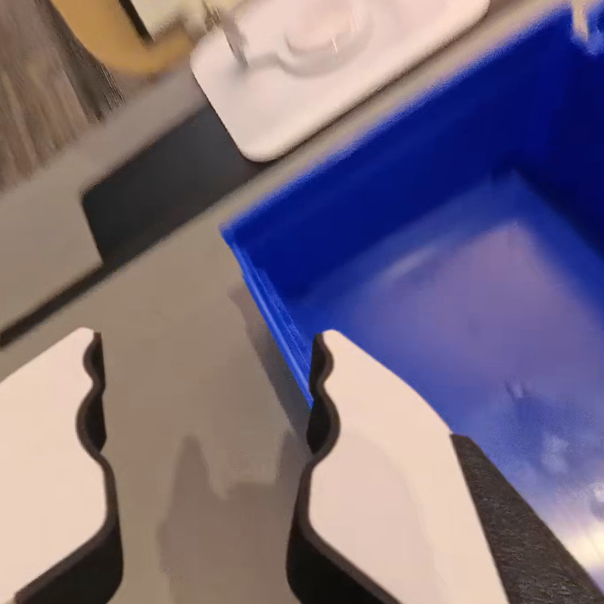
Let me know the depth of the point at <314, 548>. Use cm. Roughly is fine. Depth: 7cm.
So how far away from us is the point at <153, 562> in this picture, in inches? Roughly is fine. I'd say 13in.
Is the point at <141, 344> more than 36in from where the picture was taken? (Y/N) N.
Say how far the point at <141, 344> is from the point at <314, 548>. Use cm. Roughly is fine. Roughly 36cm in a straight line.
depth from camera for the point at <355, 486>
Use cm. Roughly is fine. Maybe 8cm.
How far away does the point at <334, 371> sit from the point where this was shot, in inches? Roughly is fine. The point at <334, 371> sits about 4in away.
